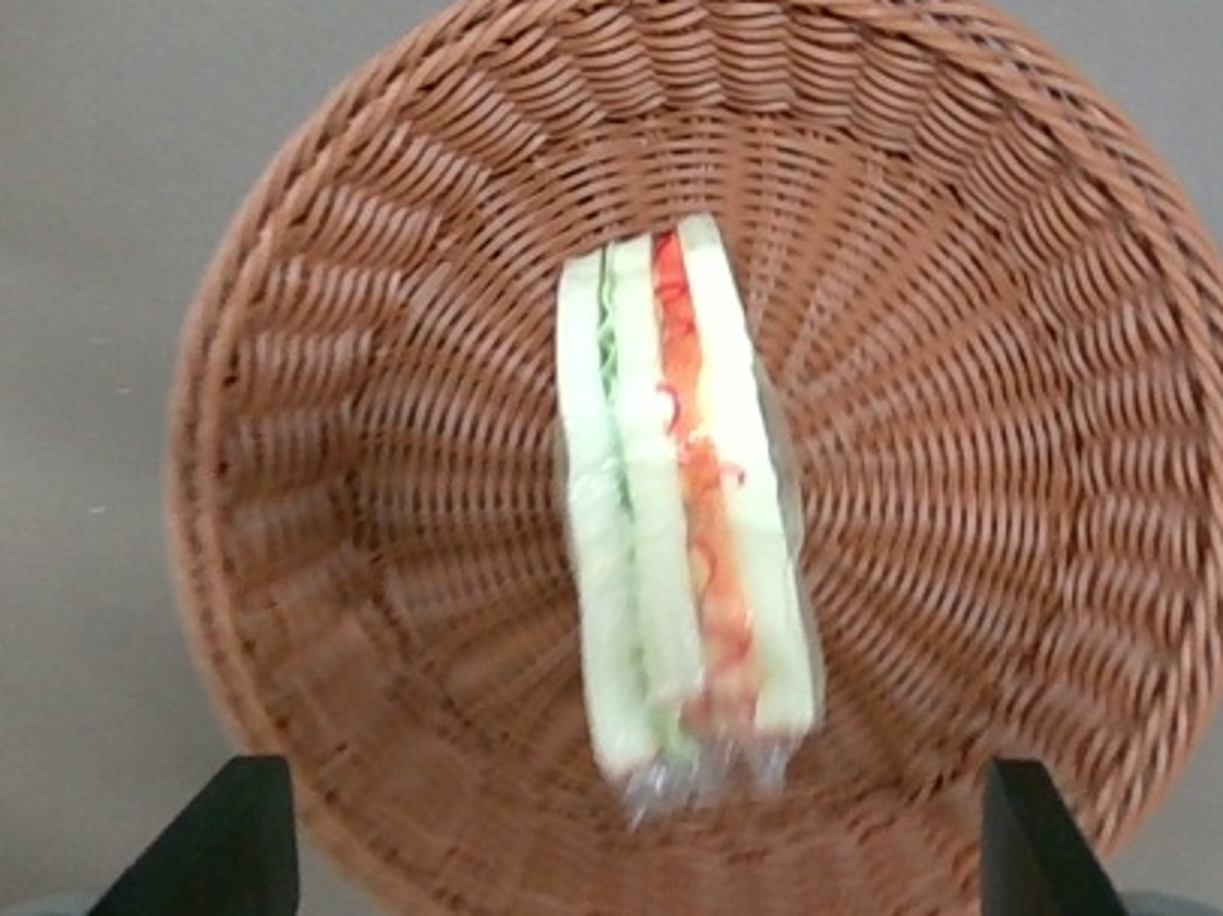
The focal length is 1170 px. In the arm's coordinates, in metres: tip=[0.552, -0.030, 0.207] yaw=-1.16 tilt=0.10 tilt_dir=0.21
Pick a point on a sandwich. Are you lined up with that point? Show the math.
Sandwich: pixel (682, 522)
Where the gripper would land: (666, 630)
Gap right in the image ≈ 0.003 m
Gap up in the image ≈ 0.020 m
Image right, in the arm's axes = (cos(yaw), sin(yaw)) = (cos(-1.16), sin(-1.16)) = (0.399, -0.917)
Image up, in the arm's axes = (-sin(yaw), cos(yaw)) = (0.917, 0.399)
Move = gap right × image right + gap up × image up = 0.003 × (0.399, -0.917) + 0.020 × (0.917, 0.399) = (0.020, 0.005) m
New position = tip + move = (0.552, -0.030) + (0.020, 0.005) = (0.572, -0.025) m
Distance to move = √(0.020² + 0.005²) = 0.021 m
Lined up (within 0.02 m)? 0.021 ≥ 0.02, so no
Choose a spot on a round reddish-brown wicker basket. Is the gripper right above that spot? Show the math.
Round reddish-brown wicker basket: pixel (1031, 393)
Where the gripper would land: (666, 630)
Gap right in the image ≈ 0.106 m
Gap up in the image ≈ 0.041 m
Image right, in the arm's axes = (cos(yaw), sin(yaw)) = (cos(-1.16), sin(-1.16)) = (0.399, -0.917)
Image up, in the arm's axes = (-sin(yaw), cos(yaw)) = (0.917, 0.399)
Move = gap right × image right + gap up × image up = 0.106 × (0.399, -0.917) + 0.041 × (0.917, 0.399) = (0.080, -0.081) m
New position = tip + move = (0.552, -0.030) + (0.080, -0.081) = (0.632, -0.111) m
Distance to move = √(0.080² + (-0.081)²) = 0.114 m
Lined up (within 0.02 m)? 0.114 ≥ 0.02, so no
